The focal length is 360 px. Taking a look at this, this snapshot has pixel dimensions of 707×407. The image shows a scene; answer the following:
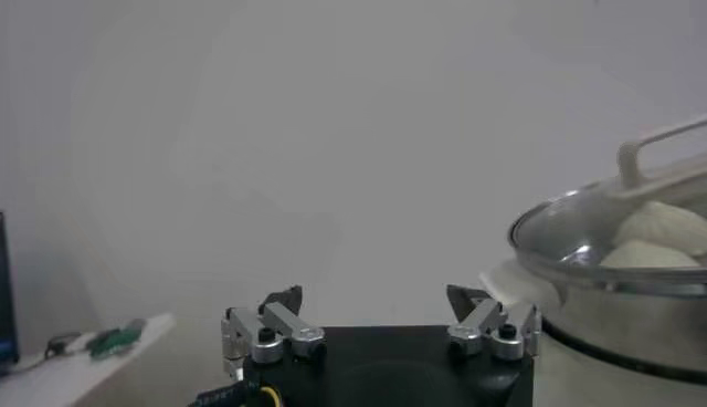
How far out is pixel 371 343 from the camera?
0.538ft

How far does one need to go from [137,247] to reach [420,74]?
23.58 inches

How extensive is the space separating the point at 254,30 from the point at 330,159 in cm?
25.1

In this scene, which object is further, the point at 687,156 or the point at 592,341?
the point at 687,156

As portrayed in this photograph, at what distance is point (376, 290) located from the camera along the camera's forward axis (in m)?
0.65

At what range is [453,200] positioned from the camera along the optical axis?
24.47 inches

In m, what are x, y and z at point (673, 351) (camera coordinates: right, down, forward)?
(0.191, 0.087, 0.217)

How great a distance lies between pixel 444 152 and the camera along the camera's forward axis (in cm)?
61.1

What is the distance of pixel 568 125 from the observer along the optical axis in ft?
1.94

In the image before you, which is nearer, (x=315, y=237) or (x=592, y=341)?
(x=592, y=341)

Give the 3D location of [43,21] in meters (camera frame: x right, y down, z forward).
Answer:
(-0.549, -0.324, 0.631)

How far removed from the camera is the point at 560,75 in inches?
22.89

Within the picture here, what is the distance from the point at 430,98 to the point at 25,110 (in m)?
0.73

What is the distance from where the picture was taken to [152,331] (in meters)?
0.51

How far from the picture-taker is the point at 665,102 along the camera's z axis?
0.57m

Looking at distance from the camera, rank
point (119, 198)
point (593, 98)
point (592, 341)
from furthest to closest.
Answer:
point (119, 198) > point (593, 98) > point (592, 341)

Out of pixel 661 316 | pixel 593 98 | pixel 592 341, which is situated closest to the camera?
pixel 661 316

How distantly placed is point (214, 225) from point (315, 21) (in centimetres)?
39.3

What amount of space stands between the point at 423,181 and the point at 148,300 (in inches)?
22.13

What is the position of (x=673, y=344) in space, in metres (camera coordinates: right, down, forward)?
(0.190, 0.082, 0.216)

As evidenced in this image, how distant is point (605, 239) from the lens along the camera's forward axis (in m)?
0.42

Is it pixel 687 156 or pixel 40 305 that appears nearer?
pixel 687 156

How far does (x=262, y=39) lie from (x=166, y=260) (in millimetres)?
435
